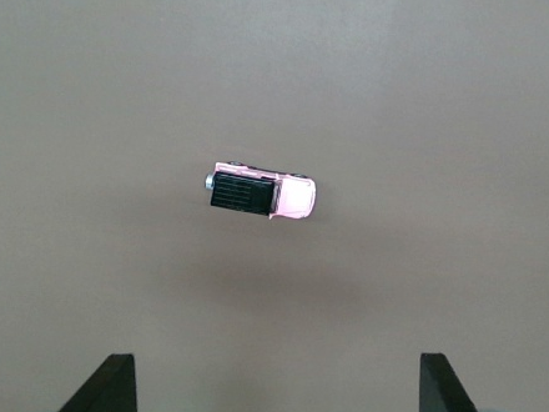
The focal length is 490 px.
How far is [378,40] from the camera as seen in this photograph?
0.56 meters

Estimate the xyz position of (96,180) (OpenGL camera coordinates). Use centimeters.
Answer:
(-22.4, 3.3, -62.7)

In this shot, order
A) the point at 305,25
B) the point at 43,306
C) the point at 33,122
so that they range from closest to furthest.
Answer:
the point at 305,25
the point at 33,122
the point at 43,306

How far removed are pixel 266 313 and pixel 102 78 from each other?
36.5 centimetres

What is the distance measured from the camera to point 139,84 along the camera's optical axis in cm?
59.5

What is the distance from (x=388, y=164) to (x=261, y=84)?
0.19m

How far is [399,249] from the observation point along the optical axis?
2.049 ft

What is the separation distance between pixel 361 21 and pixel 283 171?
204 mm

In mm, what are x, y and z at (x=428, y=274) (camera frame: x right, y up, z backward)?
(204, -89, -630)

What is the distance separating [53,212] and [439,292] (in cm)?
51.5

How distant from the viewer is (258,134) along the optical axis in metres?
0.60

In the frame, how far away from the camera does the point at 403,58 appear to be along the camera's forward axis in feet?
1.86

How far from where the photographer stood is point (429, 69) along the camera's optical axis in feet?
1.86

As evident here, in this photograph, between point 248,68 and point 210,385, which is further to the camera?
point 210,385

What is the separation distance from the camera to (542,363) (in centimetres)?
65.0

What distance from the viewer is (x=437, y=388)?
0.13 meters

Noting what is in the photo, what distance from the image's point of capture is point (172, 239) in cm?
64.0

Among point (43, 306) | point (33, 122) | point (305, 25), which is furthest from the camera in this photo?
point (43, 306)

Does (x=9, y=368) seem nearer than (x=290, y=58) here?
No

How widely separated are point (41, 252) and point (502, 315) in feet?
2.02

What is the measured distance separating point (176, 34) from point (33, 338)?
45.1cm

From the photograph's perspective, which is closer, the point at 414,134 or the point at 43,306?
the point at 414,134

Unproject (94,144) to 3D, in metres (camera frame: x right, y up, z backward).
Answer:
(-0.224, 0.078, -0.617)
